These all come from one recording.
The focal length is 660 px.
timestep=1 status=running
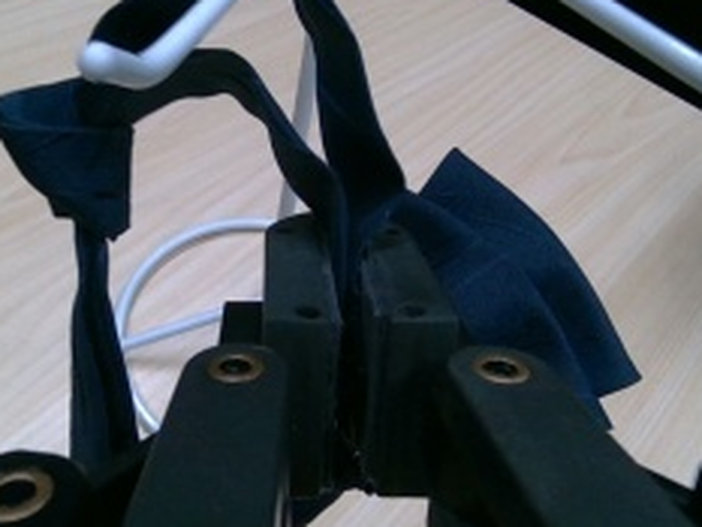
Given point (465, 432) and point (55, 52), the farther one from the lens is point (55, 52).
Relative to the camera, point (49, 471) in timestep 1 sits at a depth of 2.4 inches.
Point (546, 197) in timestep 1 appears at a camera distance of 15.8 inches.
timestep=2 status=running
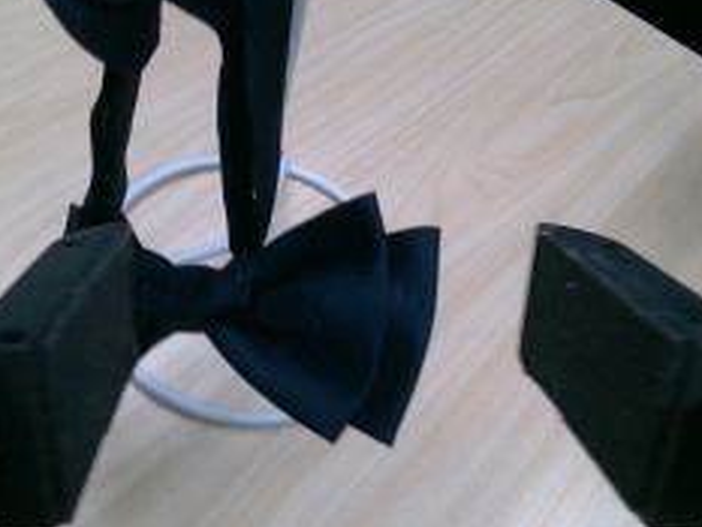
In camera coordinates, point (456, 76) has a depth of 16.0 inches.
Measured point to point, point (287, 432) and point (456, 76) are 9.9 inches apart.
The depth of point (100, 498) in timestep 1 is 2.6 inches.
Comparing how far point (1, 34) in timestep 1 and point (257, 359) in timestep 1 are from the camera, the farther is point (1, 34) in timestep 1.
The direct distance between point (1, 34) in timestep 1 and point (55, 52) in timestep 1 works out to 1.6 inches.
